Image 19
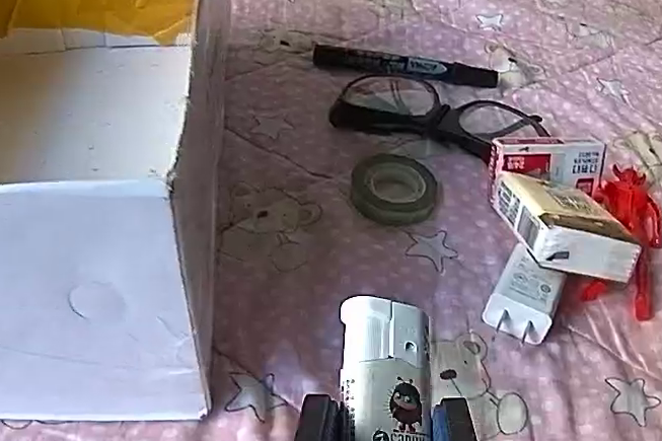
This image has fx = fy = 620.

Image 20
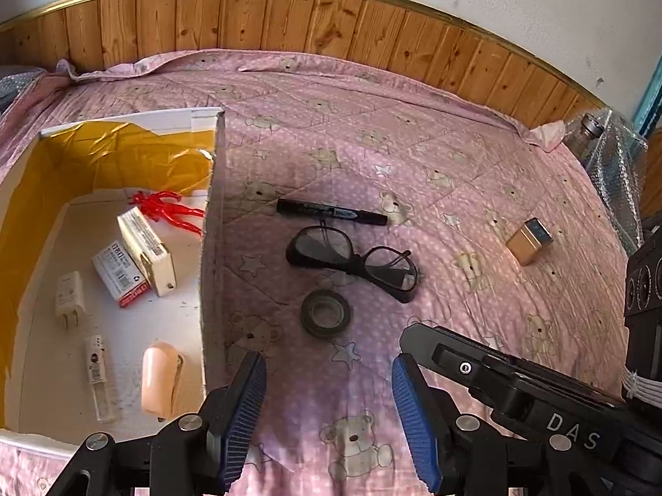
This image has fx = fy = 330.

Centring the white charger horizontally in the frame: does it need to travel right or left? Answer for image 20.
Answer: right
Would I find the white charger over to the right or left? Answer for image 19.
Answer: right
